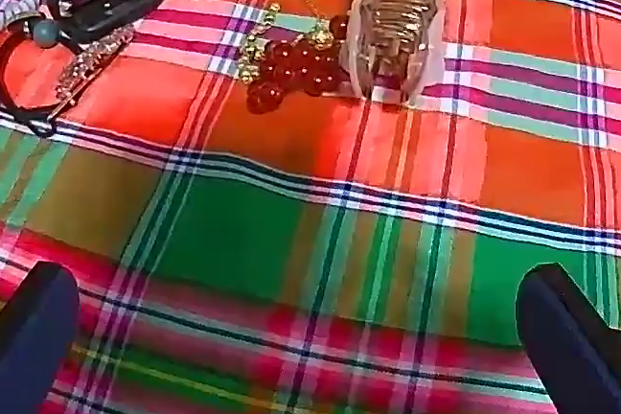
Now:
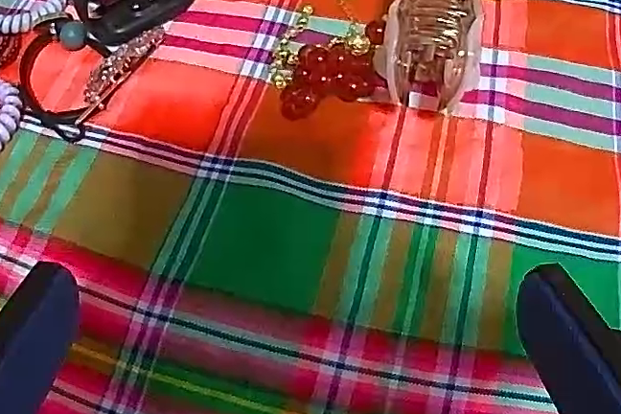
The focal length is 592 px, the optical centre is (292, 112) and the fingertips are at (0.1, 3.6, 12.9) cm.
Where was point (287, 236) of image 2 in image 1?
[253, 226]
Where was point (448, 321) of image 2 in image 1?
[412, 309]
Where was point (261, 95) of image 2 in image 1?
[228, 90]
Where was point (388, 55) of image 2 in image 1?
[351, 49]
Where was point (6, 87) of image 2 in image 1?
out of view
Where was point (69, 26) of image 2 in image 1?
[42, 24]
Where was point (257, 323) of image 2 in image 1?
[222, 311]
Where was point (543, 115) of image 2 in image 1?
[507, 108]
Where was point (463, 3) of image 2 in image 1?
out of view
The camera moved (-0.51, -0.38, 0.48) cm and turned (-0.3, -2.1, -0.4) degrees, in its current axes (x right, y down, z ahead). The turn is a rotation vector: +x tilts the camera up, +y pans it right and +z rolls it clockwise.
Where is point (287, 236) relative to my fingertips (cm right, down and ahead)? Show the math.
Match in image 1: (253, 226)
Lens distortion: small
Without the rotation = (253, 226) rotated by (0.3, 2.1, 0.4) degrees = (274, 222)
Parallax in y = 222 − 236 = -14 px
Pixels from centre = 222 − 112 = 110 px
Depth = (focal length × move down − pixels from centre × move ahead) ÷ parallax = (592 × (-0.38) − 110 × 0.48) ÷ (-14) = (-224.96 − 52.8) ÷ (-14) = -277.76 ÷ (-14) = 19.8 cm
Right of the camera = (x − centre x) × depth ÷ focal length = (287 − 292) × 19.8 ÷ 592 = -0.2 cm
Down from the camera = (y − centre y) × depth ÷ focal length = (236 − 112) × 19.8 ÷ 592 = 4.1 cm
From the fingertips = (right, down, depth) − fingertips = (-0.2, 4.1, 19.8) − (0.1, 3.6, 12.9) = (-0.3, 0.5, 6.9) cm
Between the fingers? no
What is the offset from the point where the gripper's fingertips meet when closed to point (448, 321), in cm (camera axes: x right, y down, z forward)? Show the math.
Match in image 1: (412, 309)
Lens distortion: too large to triangulate
Depth by eye ≈ 18.4 cm
Right of the camera ≈ 5.2 cm
Down from the camera ≈ 7.0 cm
From the fingertips = (right, down, depth) − fingertips = (5.2, 7.0, 18.4) − (0.1, 3.6, 12.9) = (5.1, 3.4, 5.5) cm
Between the fingers? no
